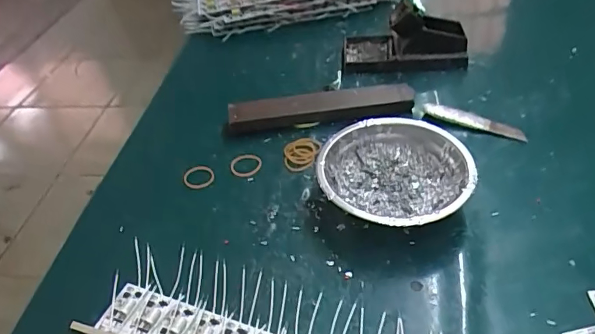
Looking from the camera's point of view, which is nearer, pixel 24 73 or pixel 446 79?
pixel 446 79

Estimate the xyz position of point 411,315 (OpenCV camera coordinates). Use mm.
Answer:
(81, 106, 331)

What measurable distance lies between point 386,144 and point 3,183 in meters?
1.59

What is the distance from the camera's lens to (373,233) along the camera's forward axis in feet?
1.28

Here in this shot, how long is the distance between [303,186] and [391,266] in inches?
4.43

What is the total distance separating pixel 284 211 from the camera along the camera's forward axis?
1.353 ft

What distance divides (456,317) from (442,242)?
6.9cm

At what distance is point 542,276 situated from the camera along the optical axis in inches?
13.49

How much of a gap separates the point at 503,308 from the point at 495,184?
12.2 cm

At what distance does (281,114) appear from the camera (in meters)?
0.48

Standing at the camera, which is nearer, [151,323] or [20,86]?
[151,323]

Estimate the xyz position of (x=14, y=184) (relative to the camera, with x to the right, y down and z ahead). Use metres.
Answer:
(-0.964, 0.061, 1.587)

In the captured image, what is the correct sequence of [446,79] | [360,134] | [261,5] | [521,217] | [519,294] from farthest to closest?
[261,5], [446,79], [360,134], [521,217], [519,294]

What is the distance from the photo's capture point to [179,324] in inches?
13.29

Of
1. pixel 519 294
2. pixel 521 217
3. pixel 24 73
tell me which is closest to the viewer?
pixel 519 294

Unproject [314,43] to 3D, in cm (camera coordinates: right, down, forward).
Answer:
(2.1, -15.6, 58.9)

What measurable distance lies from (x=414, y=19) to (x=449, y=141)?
186 mm

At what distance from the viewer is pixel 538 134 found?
0.45m

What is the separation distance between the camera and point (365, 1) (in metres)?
0.63

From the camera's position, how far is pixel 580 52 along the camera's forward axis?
543mm

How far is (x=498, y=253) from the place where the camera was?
1.190 ft

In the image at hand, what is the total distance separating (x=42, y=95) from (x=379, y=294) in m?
2.71

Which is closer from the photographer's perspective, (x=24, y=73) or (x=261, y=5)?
(x=261, y=5)
